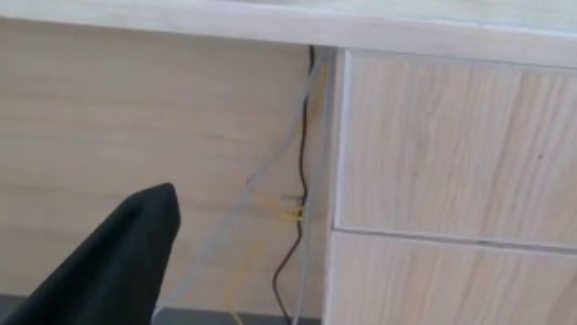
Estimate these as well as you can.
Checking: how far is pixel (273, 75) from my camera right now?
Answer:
37.1 inches.
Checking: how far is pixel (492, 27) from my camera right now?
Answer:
11.6 inches.
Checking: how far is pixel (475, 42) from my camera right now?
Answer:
11.6 inches.
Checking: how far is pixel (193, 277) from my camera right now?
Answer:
51.0 inches.
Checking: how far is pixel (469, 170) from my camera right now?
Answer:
13.4 inches.
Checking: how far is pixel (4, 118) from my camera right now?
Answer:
43.0 inches.
